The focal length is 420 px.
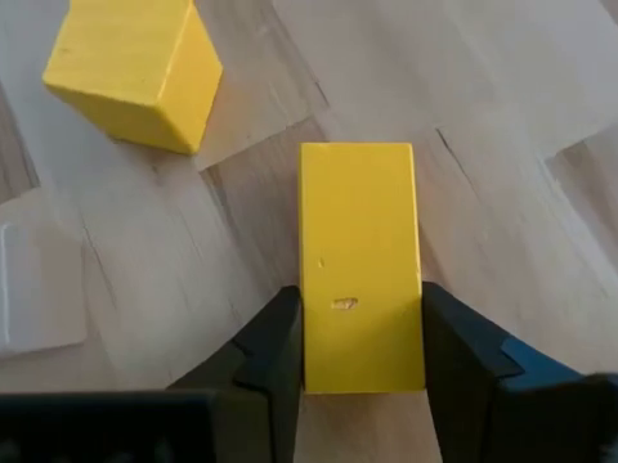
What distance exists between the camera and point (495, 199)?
118mm

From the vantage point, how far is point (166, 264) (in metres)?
0.120

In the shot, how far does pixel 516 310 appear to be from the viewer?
0.369 ft

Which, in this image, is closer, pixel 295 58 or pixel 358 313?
pixel 358 313

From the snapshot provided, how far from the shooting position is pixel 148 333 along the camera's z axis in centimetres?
11.6

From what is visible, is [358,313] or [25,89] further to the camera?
[25,89]

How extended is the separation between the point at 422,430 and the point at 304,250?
5.7 cm

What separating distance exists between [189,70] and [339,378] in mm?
84

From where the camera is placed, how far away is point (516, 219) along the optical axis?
11.7 centimetres

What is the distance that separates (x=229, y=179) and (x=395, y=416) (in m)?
0.080

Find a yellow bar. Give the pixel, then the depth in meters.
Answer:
[362, 257], 0.099 meters

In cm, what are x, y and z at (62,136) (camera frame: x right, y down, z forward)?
(-7.5, -2.9, 12.9)

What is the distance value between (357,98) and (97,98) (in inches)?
2.78

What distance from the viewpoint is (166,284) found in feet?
0.389

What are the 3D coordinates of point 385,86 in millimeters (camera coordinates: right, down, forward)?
(23, -44, 127)

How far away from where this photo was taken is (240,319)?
11.6cm

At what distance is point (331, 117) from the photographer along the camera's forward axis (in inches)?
4.94

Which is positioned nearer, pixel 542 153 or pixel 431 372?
pixel 431 372
